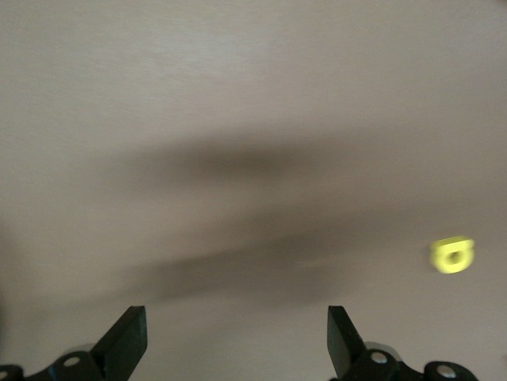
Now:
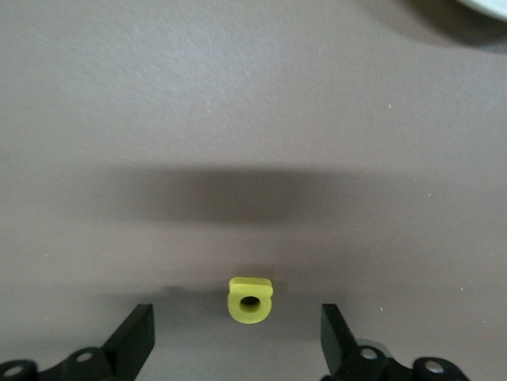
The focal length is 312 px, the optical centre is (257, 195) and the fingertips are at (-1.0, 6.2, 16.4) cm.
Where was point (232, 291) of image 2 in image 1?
[438, 251]
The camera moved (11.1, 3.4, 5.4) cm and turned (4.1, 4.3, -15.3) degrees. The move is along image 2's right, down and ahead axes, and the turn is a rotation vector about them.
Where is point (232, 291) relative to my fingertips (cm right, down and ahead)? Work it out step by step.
Same point in image 1: (438, 251)
Lens distortion: small
Corrected for the turn = (438, 251) rotated by (-4.1, -4.3, 15.3) degrees = (388, 314)
Shift in x = 388 − 232 = 156 px
Pixels from centre = 388 − 257 = 131 px
Depth = (focal length × move right − pixels from centre × move ahead) / shift = (312 × 11.1 − 131 × 5.4) / 156 = (3463.2 − 707.4) / 156 = 2755.8 / 156 = 17.7 cm
Right of the camera = (x − centre x) × depth / focal length = (232 − 257) × 17.7 / 312 = -1.4 cm
Down from the camera = (y − centre y) × depth / focal length = (291 − 195) × 17.7 / 312 = 5.4 cm
From the fingertips = (right, down, depth) − fingertips = (-1.4, 5.4, 17.7) − (-1.0, 6.2, 16.4) = (-0.4, -0.8, 1.3) cm
Would the fingertips close on that exact spot? maybe
